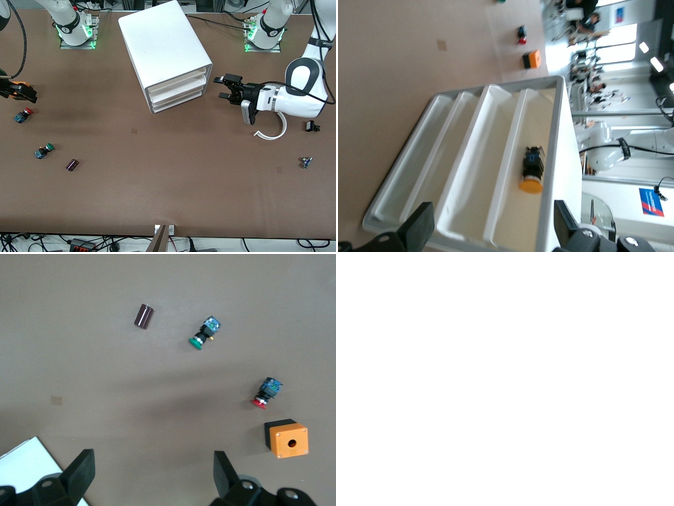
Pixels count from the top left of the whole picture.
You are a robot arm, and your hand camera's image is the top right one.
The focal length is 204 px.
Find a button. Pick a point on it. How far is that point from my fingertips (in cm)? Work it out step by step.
Where the fingertips would meet: at (494, 205), depth ~ 16.4 cm
Button: at (531, 169), depth ~ 31.9 cm
Ahead = object depth - fingertip depth = 31.9 - 16.4 = 15.5 cm
Right of the fingertips ~ 4.8 cm
Down from the fingertips ~ 0.3 cm
Straight-line distance = sqrt(ahead**2 + right**2 + down**2) = sqrt(15.5**2 + 4.8**2 + 0.3**2) = 16.2 cm
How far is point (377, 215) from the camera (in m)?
0.310
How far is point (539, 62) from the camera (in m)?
1.027
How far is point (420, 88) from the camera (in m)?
0.423
